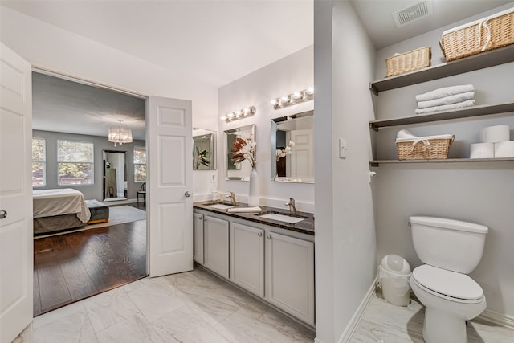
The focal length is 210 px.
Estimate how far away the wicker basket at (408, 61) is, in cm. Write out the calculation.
Opposite edges: (385, 67), (431, 55)
Actual span ≈ 39.9 cm
Span in pixels = √((431 - 385)² + (67 - 55)²) = 48 px
Distance = focal length · actual span / span in pixels = 210 · 39.9 / 48 = 174.6 cm
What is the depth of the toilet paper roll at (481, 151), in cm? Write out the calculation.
Opposite edges: (470, 150), (494, 150)
Actual span ≈ 17.4 cm
Span in pixels = 494 - 470 = 24 px
Distance = focal length · actual span / span in pixels = 210 · 17.4 / 24 = 152.2 cm
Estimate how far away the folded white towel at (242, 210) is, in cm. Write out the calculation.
Opposite edges: (227, 210), (261, 209)
Actual span ≈ 37.2 cm
Span in pixels = √((261 - 227)² + (210 - 209)²) = 34 px
Distance = focal length · actual span / span in pixels = 210 · 37.2 / 34 = 229.8 cm
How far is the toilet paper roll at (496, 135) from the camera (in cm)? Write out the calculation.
Opposite edges: (480, 135), (509, 133)
Actual span ≈ 21.1 cm
Span in pixels = √((509 - 480)² + (135 - 133)²) = 29 px
Distance = focal length · actual span / span in pixels = 210 · 21.1 / 29 = 152.8 cm
